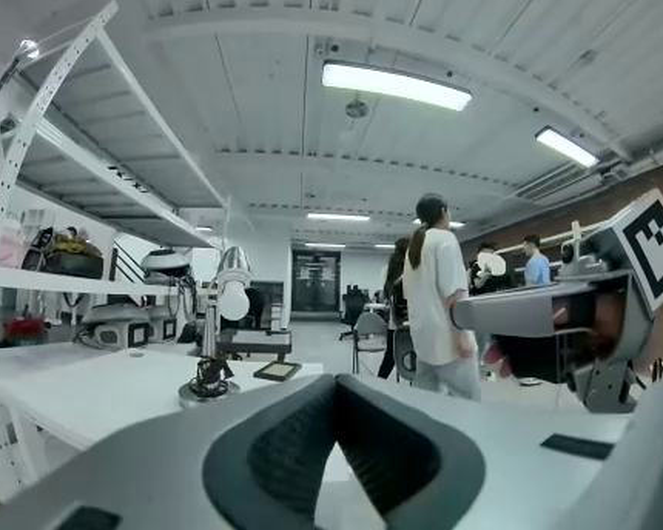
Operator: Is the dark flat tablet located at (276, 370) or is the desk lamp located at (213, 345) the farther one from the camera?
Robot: The dark flat tablet
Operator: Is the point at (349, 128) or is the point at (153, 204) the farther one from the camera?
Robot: The point at (349, 128)
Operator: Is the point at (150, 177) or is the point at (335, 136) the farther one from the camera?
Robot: The point at (335, 136)
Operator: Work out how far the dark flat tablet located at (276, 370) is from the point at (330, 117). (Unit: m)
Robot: 2.46 m
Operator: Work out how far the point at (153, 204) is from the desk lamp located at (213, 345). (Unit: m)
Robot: 0.91 m
